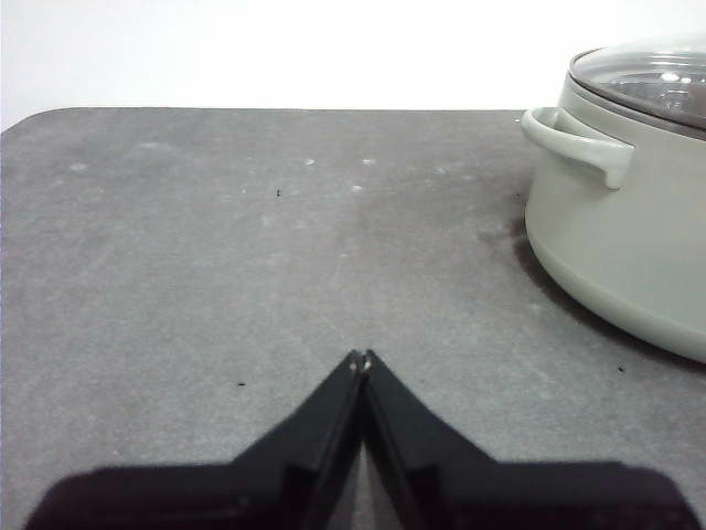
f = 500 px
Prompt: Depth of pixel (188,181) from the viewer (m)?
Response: 0.493m

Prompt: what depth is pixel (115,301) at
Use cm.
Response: 33.3cm

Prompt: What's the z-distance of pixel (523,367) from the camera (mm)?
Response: 295mm

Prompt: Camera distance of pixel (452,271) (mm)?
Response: 375mm

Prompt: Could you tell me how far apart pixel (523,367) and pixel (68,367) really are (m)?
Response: 0.260m

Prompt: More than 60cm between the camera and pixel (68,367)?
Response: Nope

